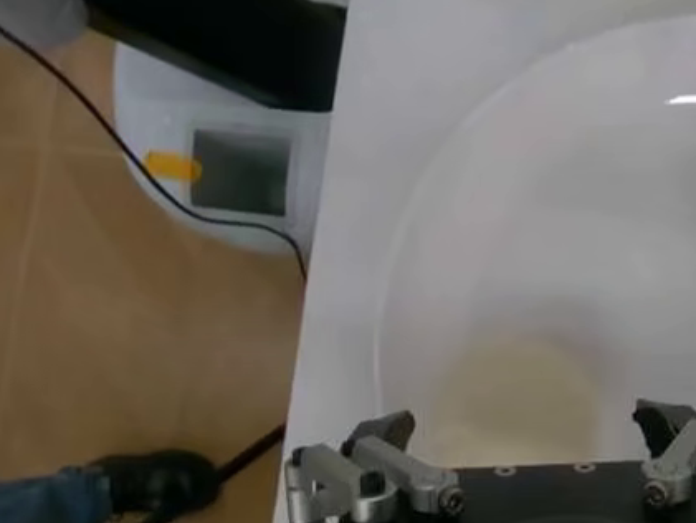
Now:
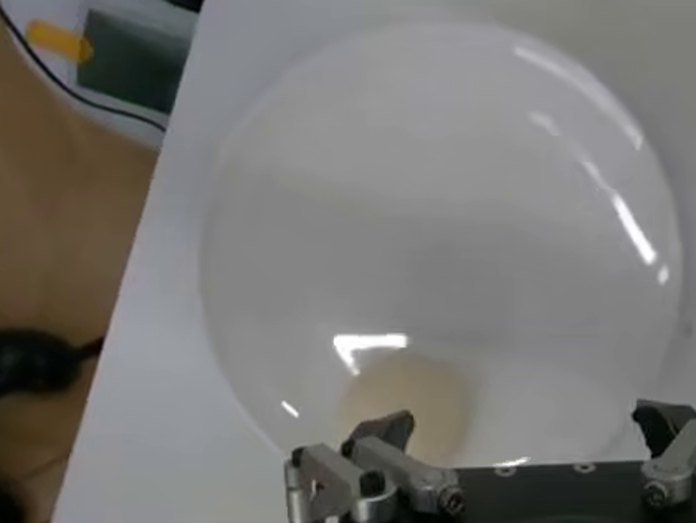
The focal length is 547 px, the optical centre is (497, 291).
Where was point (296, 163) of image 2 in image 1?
[482, 245]
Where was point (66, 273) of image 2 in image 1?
[199, 389]
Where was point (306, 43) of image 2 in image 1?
[466, 96]
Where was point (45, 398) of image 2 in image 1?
[193, 517]
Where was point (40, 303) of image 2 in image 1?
[179, 422]
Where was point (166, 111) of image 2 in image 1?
[277, 214]
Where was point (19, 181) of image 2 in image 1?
[149, 306]
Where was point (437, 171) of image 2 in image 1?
[663, 223]
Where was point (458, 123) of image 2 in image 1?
[682, 155]
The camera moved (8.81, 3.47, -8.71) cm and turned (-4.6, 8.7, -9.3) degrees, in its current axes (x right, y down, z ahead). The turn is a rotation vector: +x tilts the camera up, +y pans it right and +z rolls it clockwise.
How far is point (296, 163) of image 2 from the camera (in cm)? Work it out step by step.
In image 1: (482, 245)
Lens distortion: small
Corrected for the turn = (482, 245) rotated by (4.6, -8.7, 9.3) degrees = (409, 191)
Disparity in x = 409 − 296 = 113 px
Pixels from centre = 409 − 497 = -88 px
Depth = (focal length × move right − pixels from centre × move ahead) ÷ disparity = (547 × 8.81 − (-88) × (-8.71)) ÷ 113 = (4819.07 − 766.48) ÷ 113 = 4052.59 ÷ 113 = 35.9 cm
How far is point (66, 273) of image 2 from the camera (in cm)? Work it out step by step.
In image 1: (199, 389)
Lens distortion: small
Corrected for the turn = (199, 389) rotated by (4.6, -8.7, 9.3) degrees = (74, 291)
Disparity in y = 291 − 273 = 18 px
Pixels from centre = 291 − 291 = 0 px
Depth = (focal length × move down − pixels from centre × move ahead) ÷ disparity = (547 × 3.47 − 0 × (-8.71)) ÷ 18 = (1898.09 − 0) ÷ 18 = 1898.09 ÷ 18 = 105.4 cm
